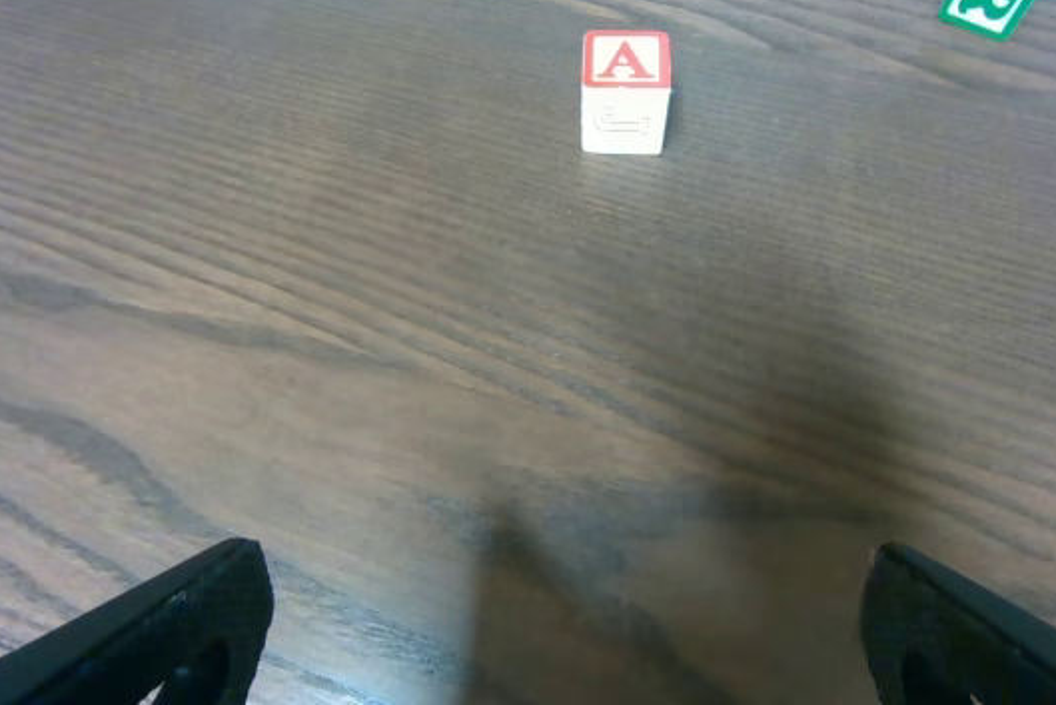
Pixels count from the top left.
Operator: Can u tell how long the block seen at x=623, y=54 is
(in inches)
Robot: 1.6
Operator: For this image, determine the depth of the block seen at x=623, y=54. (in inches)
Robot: 8.7
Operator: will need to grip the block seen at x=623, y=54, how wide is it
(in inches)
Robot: 1.1
